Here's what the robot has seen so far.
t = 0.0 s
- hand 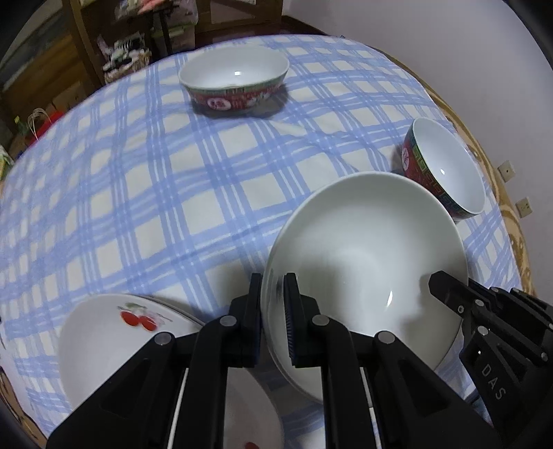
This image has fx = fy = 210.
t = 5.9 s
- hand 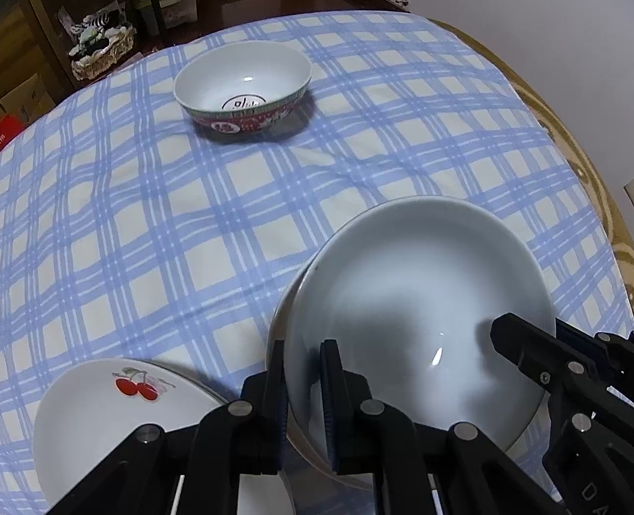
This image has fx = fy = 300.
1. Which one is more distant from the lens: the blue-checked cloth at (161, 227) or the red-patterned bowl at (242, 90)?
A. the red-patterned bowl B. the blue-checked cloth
A
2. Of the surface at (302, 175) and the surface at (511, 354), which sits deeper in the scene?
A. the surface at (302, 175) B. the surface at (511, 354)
A
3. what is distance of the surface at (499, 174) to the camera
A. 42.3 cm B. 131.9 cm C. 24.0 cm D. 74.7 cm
C
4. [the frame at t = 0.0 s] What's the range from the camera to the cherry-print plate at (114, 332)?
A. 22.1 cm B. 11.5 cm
B
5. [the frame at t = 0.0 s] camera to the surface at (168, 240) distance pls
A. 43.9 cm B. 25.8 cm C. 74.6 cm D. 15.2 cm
D
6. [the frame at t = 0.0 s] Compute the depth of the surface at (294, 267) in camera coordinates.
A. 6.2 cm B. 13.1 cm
B
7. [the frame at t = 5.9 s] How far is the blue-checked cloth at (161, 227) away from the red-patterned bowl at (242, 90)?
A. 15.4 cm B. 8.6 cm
A
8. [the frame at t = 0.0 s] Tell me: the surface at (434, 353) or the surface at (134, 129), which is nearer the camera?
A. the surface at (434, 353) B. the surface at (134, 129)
A
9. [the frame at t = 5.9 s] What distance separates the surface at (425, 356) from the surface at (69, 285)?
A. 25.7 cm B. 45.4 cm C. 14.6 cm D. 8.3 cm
A
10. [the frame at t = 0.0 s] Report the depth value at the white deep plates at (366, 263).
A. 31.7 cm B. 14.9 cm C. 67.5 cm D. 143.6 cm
B
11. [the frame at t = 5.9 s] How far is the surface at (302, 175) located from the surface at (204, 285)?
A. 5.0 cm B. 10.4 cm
B
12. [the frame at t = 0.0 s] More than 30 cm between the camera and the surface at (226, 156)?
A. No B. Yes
A
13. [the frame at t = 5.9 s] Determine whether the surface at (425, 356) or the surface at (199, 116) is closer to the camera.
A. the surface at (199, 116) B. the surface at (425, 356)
B
